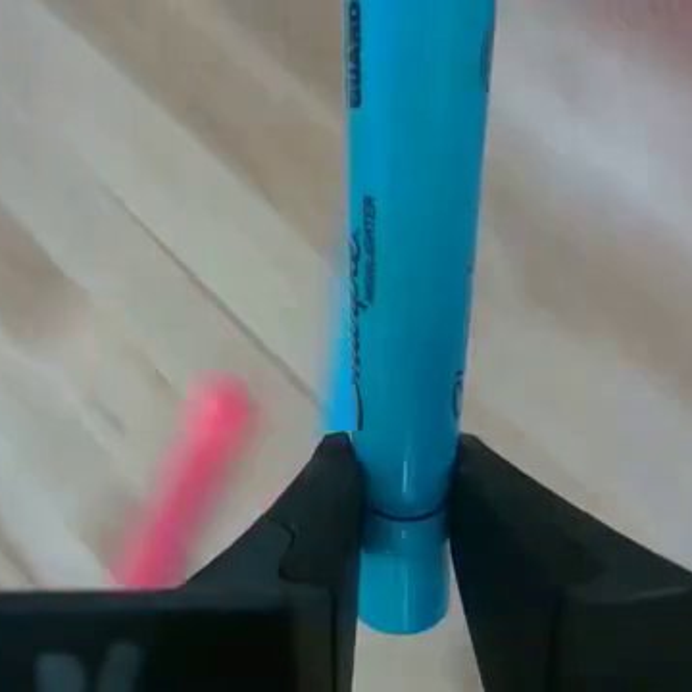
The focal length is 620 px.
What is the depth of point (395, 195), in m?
0.073
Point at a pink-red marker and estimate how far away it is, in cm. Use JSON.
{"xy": [218, 412], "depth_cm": 25.9}
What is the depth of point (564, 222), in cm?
21.3
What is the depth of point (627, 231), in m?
0.206
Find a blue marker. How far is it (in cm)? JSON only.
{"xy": [420, 47], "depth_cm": 6.6}
